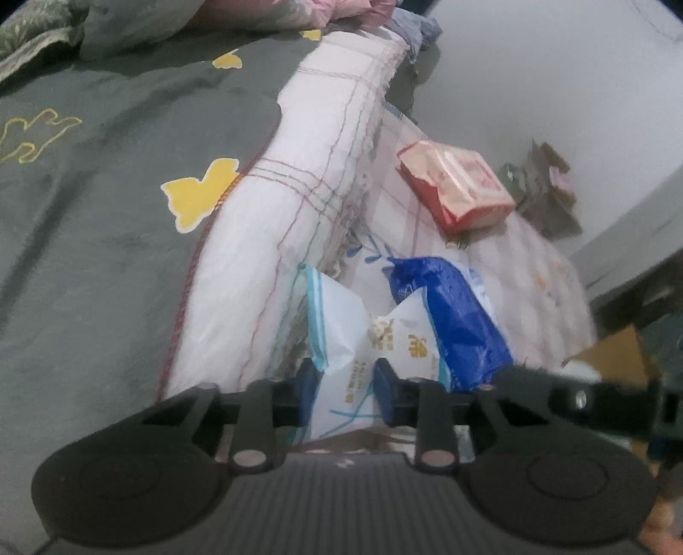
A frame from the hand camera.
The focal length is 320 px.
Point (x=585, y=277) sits 1423 millimeters from the camera.
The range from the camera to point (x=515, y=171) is 1544 millimeters.
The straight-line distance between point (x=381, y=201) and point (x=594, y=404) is 270 millimeters.
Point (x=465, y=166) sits 358 millimeters from the camera.
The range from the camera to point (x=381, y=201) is 313 millimeters.
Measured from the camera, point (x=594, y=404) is 85 millimeters away.
